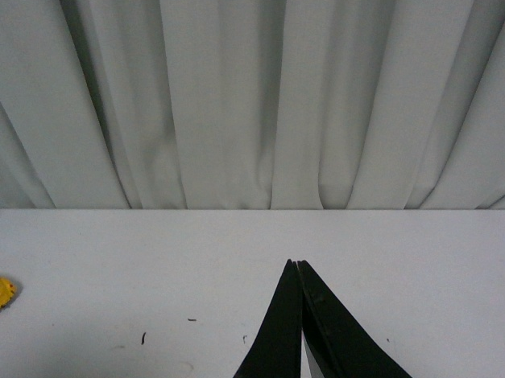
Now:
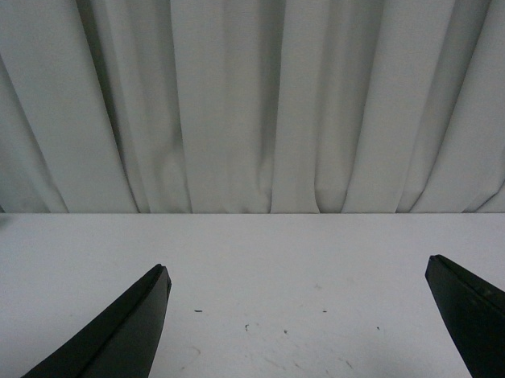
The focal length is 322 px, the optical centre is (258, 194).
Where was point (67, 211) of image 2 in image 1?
[53, 206]
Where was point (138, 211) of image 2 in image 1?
[129, 206]
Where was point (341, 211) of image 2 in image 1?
[347, 207]
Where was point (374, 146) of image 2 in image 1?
[384, 139]
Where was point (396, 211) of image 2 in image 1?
[405, 207]
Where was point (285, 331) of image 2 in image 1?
hidden
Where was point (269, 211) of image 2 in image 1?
[269, 207]
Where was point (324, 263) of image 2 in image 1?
[329, 265]
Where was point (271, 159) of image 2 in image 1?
[271, 152]
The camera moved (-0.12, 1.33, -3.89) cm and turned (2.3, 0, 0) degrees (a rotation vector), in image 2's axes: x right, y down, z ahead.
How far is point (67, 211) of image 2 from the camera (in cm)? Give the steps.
In image 1: (53, 206)
Lens distortion: small
Without the rotation = (53, 206) rotated by (-2.3, 0, 0) degrees = (53, 219)
Shift in x = 53 − 67 = -14 px
Pixels from centre = 53 − 258 = -205 px
Depth = (focal length × move right − pixels from centre × move ahead) / shift = (322 × (-0.12) − (-205) × (-3.89)) / (-14) = (-38.64 − 797.45) / (-14) = -836.09 / (-14) = 59.7 cm
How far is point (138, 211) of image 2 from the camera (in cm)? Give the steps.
In image 1: (129, 206)
Lens distortion: small
Without the rotation = (129, 206) rotated by (-2.3, 0, 0) degrees = (129, 219)
Shift in x = 129 − 138 = -9 px, too small to triangulate
Depth by eye ≈ 60.3 cm
